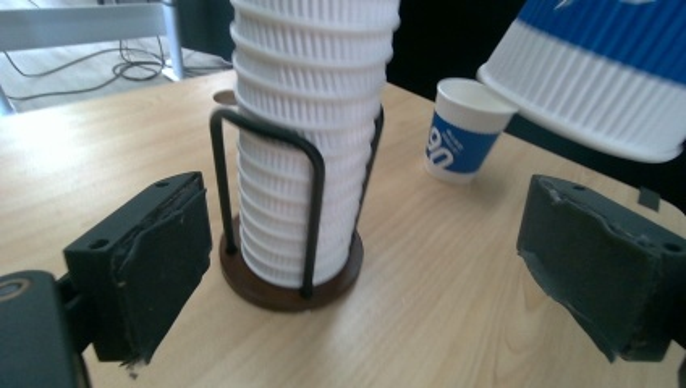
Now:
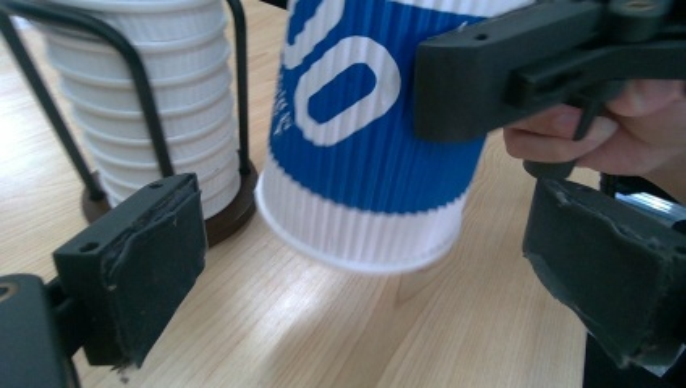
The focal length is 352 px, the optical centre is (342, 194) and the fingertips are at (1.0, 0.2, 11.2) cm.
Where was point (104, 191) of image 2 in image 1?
[237, 246]
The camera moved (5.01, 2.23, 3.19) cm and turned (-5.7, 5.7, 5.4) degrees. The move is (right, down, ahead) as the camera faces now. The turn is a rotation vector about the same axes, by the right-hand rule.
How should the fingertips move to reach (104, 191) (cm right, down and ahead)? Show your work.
In image 1: (237, 246)
Lens distortion: small
Corrected for the turn = (237, 246) rotated by (5.7, -5.7, -5.4) degrees = (203, 223)
Disparity in x = 203 - 104 = 99 px
Pixels from centre = 203 - 342 = -139 px
Depth = (focal length × move right - pixels from centre × move ahead) / disparity = (352 × 5.01 - (-139) × 3.19) / 99 = (1763.52 - (-443.41)) / 99 = 2206.93 / 99 = 22.3 cm
Right of the camera ≈ -15.3 cm
Down from the camera ≈ -0.2 cm
Offset = (right, down, depth) - fingertips = (-15.3, -0.2, 22.3) - (1.0, 0.2, 11.2) = (-16.3, -0.4, 11.1) cm
Between the fingers? no
